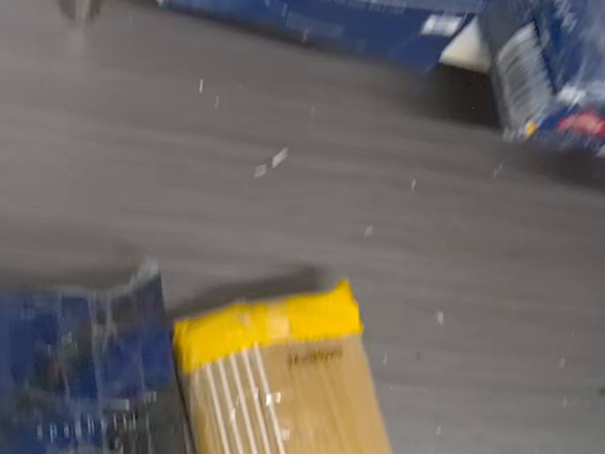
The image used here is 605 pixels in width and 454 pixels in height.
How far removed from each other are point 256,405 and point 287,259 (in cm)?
8.1

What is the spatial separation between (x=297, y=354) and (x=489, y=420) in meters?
0.113

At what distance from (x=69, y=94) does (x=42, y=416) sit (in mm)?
161

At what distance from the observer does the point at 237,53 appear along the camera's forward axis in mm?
366

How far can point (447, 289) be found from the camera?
0.361 m

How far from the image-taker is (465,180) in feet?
1.294

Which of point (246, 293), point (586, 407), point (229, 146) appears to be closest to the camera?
point (246, 293)

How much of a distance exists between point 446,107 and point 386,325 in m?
0.141

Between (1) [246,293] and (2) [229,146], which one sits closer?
(1) [246,293]

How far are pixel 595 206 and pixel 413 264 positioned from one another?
0.132 metres

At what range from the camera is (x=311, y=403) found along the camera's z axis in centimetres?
27.7

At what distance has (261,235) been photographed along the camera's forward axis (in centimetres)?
32.8

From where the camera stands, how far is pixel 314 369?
0.282 m

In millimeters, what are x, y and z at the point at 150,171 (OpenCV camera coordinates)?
(-79, -27, 316)

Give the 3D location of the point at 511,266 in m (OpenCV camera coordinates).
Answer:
(0.107, 0.019, 0.383)

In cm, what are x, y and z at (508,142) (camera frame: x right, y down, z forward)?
(11.6, -4.9, 41.8)

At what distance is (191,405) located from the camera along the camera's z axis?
27.2 centimetres

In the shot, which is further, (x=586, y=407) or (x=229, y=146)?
(x=586, y=407)

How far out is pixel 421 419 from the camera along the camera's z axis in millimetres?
327

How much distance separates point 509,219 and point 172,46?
211mm

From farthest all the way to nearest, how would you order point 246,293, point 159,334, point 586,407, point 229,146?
1. point 586,407
2. point 229,146
3. point 246,293
4. point 159,334

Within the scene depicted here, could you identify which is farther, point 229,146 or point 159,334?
point 229,146

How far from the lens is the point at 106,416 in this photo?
241 millimetres
